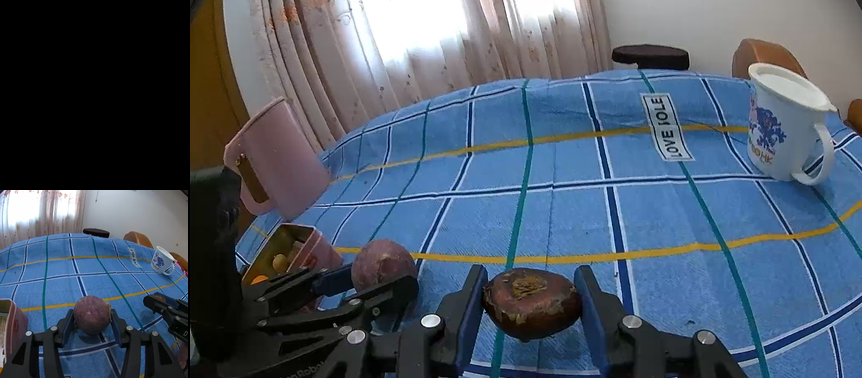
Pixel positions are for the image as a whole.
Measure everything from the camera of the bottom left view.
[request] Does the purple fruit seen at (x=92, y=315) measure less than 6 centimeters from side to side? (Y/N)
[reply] Y
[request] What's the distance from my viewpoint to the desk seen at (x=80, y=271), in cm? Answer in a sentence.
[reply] The z-distance from the camera to the desk seen at (x=80, y=271) is 21.6 centimeters.
